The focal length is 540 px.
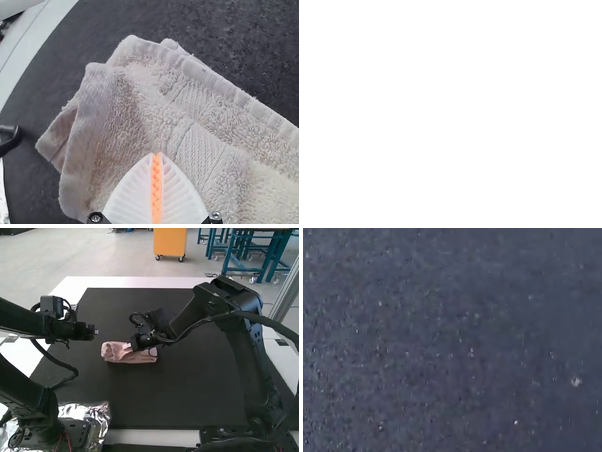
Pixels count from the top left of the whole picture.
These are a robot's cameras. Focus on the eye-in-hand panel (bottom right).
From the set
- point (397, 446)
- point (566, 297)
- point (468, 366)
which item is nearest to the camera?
point (397, 446)

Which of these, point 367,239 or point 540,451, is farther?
point 367,239

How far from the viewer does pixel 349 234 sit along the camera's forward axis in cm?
26.5

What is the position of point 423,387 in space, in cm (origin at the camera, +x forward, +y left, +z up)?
(23.1, 1.3, -2.1)

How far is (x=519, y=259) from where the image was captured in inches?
10.56

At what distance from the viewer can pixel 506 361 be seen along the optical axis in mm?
240

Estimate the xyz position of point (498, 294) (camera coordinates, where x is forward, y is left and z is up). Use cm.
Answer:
(25.7, -2.2, 2.2)

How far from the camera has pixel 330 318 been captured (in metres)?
0.241

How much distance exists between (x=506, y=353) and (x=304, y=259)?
4.32 inches

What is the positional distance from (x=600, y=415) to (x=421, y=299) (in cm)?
9.9

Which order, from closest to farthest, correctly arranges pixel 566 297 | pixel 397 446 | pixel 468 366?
pixel 397 446, pixel 468 366, pixel 566 297

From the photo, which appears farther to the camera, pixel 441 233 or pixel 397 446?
pixel 441 233

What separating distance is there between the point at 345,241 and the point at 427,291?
0.051 m

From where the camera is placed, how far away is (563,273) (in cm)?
26.7

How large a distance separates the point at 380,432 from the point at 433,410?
0.025m

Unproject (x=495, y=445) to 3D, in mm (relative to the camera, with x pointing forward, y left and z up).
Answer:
(222, -18, -45)

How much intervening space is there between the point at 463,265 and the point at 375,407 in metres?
0.085

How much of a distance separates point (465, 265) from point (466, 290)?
0.59 inches

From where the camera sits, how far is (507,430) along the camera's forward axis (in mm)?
225

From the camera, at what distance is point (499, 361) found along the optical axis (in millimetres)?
240

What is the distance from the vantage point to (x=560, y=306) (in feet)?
0.846

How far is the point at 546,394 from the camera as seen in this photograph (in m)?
0.235

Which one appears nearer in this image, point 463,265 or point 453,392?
point 453,392
